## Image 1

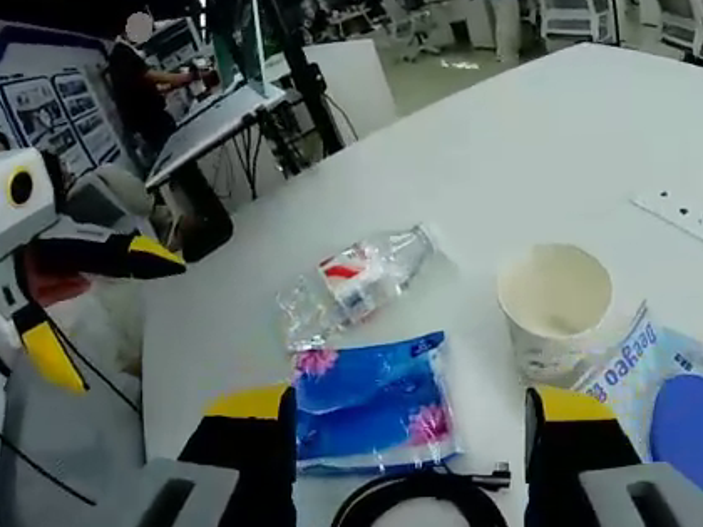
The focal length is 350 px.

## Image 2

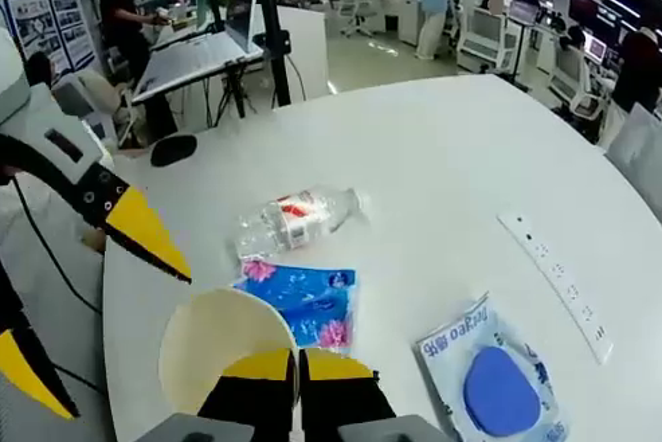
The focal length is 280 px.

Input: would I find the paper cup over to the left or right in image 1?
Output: right
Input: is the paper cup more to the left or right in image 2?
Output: left
